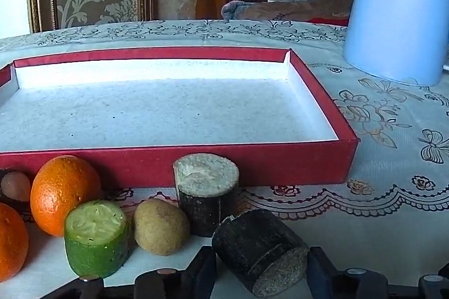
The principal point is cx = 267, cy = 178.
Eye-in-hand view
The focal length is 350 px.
(1) What is the camera-relative position of the dark cylindrical chunk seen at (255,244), in m, with the axes x forward, y right, z up?
Solution: (0.139, -0.002, -0.030)
